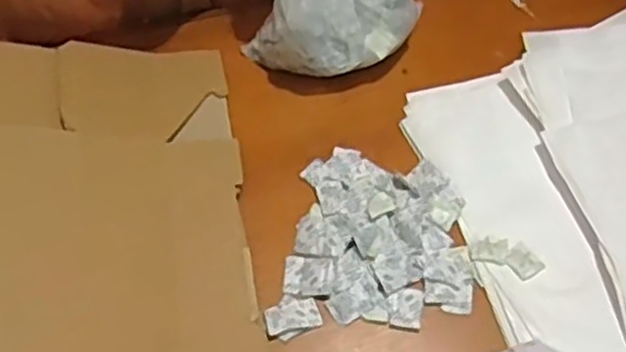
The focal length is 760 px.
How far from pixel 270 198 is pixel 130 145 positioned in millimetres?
159

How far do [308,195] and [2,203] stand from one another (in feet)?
1.006

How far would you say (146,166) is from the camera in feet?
2.641

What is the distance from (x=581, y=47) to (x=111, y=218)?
55.9cm

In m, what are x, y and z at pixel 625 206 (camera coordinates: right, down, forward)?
(0.317, 0.030, 0.785)

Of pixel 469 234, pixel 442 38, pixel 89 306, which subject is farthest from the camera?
pixel 442 38

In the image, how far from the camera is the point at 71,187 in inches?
30.15

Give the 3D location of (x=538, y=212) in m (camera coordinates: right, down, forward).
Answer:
(0.235, 0.037, 0.804)

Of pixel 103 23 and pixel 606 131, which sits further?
pixel 103 23

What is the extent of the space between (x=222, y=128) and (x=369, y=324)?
0.882 feet

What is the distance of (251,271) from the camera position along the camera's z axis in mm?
774

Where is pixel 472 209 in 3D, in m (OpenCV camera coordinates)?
(0.166, 0.034, 0.804)

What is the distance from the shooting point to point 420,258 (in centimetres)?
77.7

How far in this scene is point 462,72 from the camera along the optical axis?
894 millimetres

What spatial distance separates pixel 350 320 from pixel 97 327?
0.240 meters

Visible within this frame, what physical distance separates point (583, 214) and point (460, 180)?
128 millimetres

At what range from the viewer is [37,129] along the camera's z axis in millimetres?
775

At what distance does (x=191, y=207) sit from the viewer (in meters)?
0.798

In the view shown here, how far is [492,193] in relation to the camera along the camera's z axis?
0.815 metres

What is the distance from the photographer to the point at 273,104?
0.881 meters

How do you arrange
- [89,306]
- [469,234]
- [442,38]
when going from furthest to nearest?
[442,38] → [469,234] → [89,306]

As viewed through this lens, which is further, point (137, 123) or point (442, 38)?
point (442, 38)

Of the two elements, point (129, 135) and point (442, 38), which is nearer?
point (129, 135)
